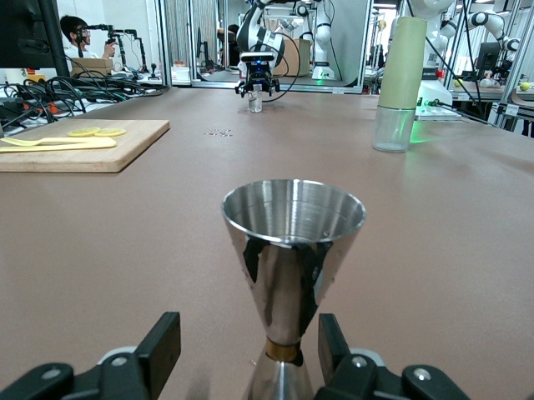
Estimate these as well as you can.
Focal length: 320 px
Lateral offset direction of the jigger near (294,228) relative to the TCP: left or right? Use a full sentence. To bring the tool in line with the jigger near (294,228), nudge it right.
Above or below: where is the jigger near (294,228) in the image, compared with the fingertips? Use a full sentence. The jigger near (294,228) appears above the fingertips in the image.
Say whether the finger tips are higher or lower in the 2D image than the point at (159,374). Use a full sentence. The finger tips are higher in the 2D image.
